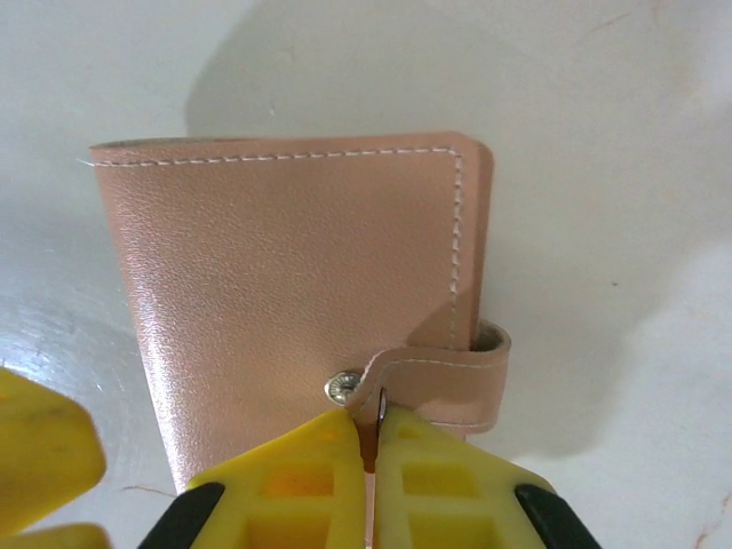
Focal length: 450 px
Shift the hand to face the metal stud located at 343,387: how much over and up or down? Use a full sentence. Lining up the fingers on the metal stud located at 343,387 means moving them 6mm to the left and 9mm up.
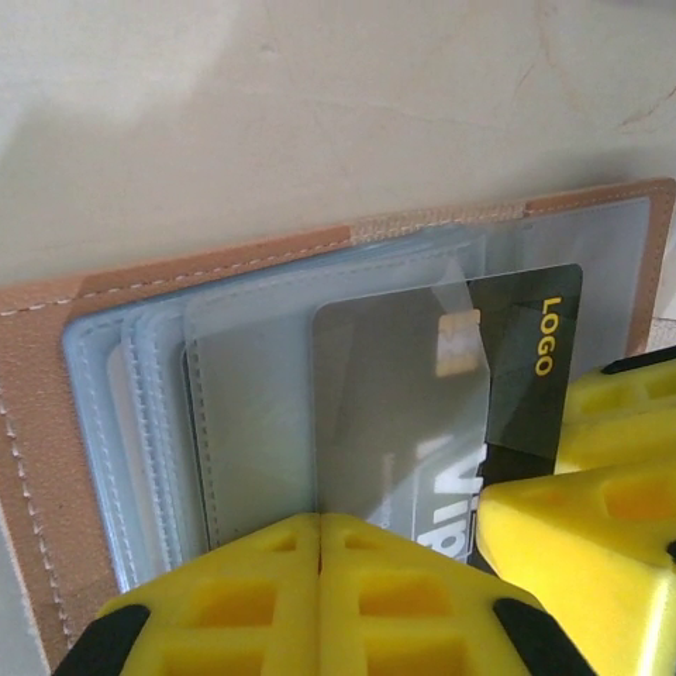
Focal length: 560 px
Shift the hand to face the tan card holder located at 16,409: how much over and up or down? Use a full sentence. Lining up the fingers on the tan card holder located at 16,409 means moving them 38mm to the left and 34mm up.
